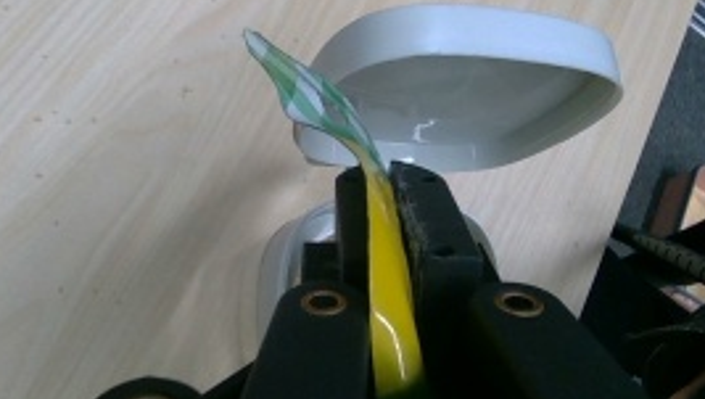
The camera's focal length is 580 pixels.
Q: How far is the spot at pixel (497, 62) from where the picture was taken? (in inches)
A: ~5.3 inches
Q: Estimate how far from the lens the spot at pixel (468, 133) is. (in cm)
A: ~17.3 centimetres
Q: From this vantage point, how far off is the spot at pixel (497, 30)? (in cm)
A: ~11.2 centimetres
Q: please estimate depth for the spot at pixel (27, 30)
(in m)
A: ~0.258 metres
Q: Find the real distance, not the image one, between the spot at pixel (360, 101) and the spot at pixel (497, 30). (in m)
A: ~0.047 metres
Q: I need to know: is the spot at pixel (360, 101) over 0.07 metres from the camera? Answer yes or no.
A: yes
